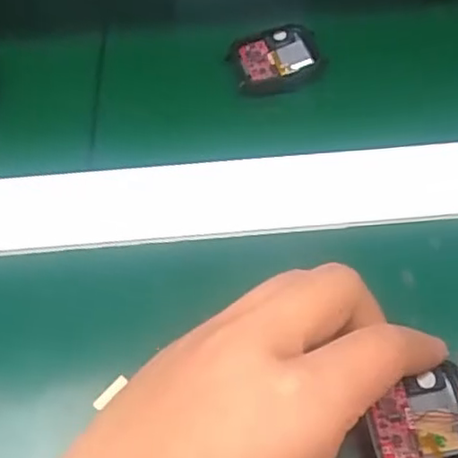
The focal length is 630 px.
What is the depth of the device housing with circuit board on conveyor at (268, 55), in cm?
32.9
